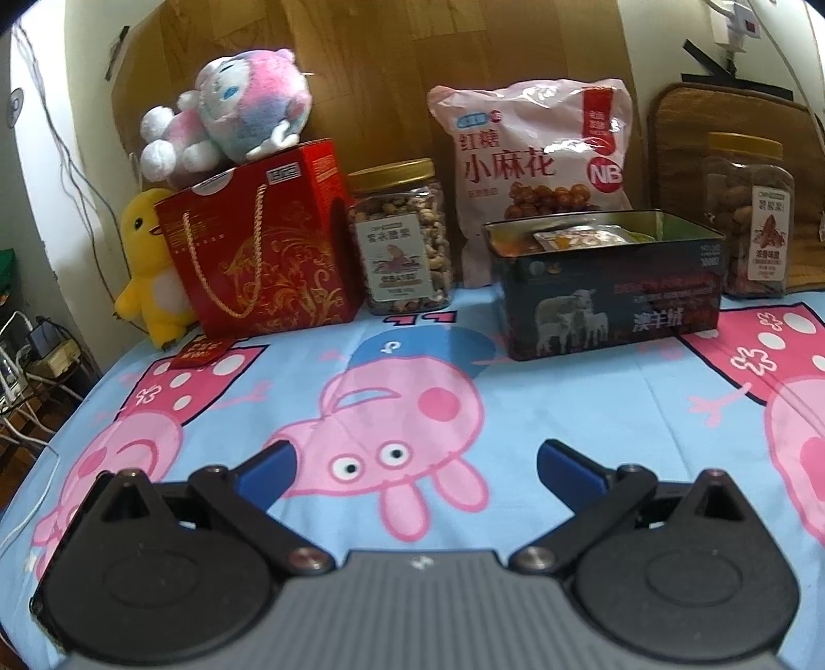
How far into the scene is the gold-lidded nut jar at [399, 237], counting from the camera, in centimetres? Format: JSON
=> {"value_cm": 36.1}
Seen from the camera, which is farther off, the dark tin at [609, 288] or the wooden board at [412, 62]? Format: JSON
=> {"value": "wooden board"}
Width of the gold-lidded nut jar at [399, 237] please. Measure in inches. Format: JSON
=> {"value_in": 3.7}
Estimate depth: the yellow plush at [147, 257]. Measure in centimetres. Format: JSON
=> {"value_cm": 38.8}
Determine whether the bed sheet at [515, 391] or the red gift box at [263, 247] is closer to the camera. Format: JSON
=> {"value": "bed sheet"}
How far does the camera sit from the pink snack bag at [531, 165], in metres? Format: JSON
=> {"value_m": 0.353}
